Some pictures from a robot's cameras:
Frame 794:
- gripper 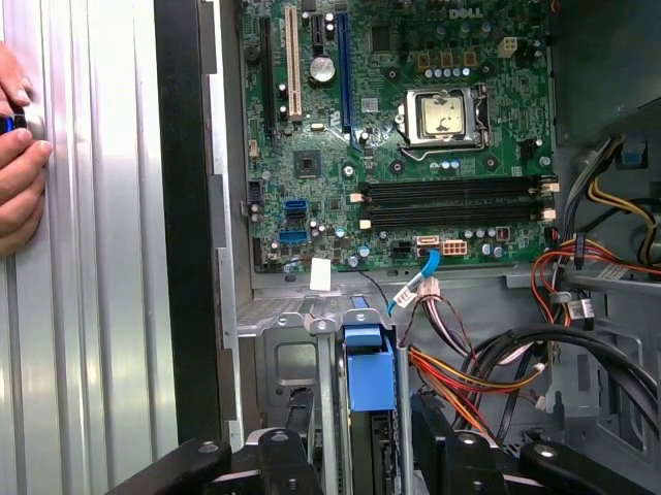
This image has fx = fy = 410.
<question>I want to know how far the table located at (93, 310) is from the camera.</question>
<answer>Approximately 347 mm.</answer>
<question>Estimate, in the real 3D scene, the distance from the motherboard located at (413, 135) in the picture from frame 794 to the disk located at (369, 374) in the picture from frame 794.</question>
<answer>Approximately 205 mm.</answer>
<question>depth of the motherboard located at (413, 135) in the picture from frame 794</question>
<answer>Approximately 321 mm.</answer>
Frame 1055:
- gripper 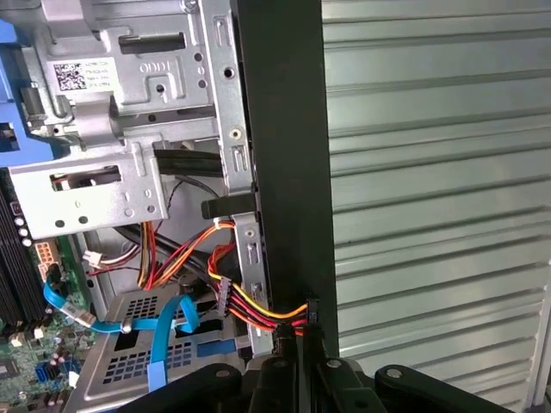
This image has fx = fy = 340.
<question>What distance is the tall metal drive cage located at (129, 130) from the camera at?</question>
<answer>Approximately 148 mm.</answer>
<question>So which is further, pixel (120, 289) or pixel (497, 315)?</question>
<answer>Pixel (497, 315).</answer>
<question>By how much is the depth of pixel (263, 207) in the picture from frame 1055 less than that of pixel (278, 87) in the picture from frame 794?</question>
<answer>163 mm.</answer>
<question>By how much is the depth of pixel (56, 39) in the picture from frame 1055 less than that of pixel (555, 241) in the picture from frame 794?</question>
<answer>187 mm.</answer>
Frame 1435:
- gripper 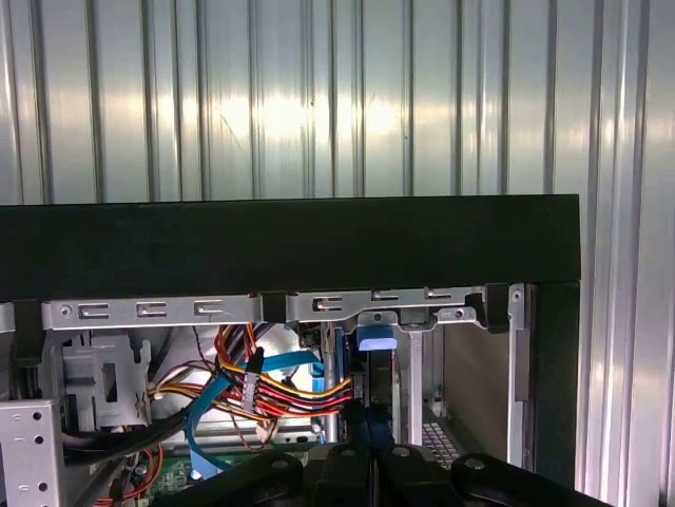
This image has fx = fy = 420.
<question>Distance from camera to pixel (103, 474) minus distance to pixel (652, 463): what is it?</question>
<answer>Approximately -104 mm.</answer>
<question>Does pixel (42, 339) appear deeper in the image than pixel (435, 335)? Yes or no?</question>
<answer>No.</answer>
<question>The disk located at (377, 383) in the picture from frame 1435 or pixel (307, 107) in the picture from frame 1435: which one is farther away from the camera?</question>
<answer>Pixel (307, 107) in the picture from frame 1435.</answer>
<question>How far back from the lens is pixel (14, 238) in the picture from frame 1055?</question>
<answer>Approximately 280 mm.</answer>
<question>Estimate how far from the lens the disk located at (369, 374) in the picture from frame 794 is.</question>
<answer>Approximately 188 mm.</answer>
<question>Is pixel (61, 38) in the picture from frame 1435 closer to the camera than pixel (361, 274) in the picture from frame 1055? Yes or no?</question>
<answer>Yes.</answer>
